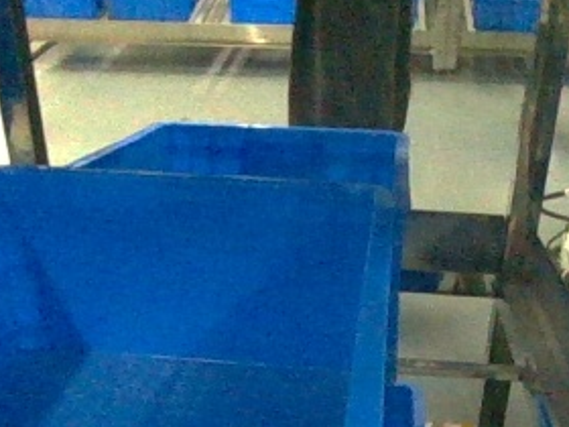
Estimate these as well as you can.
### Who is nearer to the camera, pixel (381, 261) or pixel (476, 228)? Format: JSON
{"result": "pixel (381, 261)"}

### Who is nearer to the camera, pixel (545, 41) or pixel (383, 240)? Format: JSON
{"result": "pixel (383, 240)"}

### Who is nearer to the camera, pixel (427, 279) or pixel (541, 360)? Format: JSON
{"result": "pixel (541, 360)"}

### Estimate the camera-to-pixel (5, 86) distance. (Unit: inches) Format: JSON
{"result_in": 41.7}

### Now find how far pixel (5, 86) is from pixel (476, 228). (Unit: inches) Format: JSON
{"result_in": 24.5}

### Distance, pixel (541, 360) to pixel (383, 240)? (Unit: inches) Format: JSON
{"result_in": 11.7}

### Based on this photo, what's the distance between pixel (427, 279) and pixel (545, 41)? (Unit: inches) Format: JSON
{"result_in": 12.3}

